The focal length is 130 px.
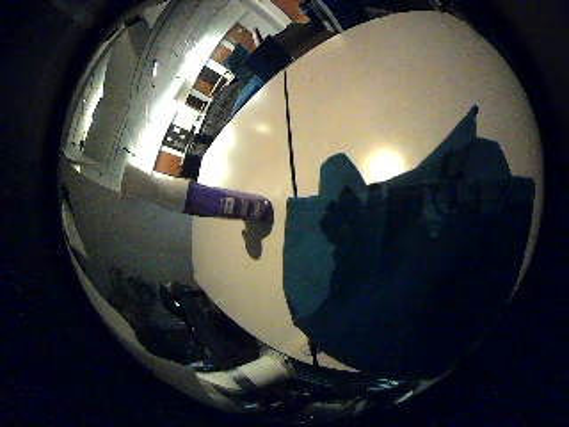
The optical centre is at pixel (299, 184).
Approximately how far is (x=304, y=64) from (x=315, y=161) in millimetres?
365

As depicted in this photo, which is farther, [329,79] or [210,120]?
[210,120]

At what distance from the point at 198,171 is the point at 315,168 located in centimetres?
237.9

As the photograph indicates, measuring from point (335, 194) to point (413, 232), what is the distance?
0.099m

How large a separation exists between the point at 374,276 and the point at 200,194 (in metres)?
0.222

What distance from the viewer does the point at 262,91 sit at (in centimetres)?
46.8

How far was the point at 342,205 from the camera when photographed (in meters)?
0.138

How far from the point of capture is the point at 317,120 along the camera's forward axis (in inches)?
9.69

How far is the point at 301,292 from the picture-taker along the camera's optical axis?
5.47 inches

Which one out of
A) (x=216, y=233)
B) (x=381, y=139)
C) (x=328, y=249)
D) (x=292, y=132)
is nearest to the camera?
(x=328, y=249)

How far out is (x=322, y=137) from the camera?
227 mm

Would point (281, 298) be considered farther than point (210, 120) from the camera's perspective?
No

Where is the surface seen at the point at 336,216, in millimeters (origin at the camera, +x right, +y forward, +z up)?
(38, 138, -39)

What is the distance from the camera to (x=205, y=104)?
3930mm

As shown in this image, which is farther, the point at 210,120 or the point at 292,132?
the point at 210,120

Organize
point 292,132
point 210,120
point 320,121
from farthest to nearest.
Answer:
1. point 210,120
2. point 292,132
3. point 320,121

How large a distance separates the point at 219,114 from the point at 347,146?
413.6 centimetres

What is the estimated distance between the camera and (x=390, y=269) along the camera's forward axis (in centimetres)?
7.2

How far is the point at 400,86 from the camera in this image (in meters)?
0.157

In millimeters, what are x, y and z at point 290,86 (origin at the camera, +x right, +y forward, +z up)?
(-32, 349, 280)

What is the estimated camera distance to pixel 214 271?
0.371 metres

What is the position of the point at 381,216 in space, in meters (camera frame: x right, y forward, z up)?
(0.069, 0.103, -0.032)

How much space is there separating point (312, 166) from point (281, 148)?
0.094 metres
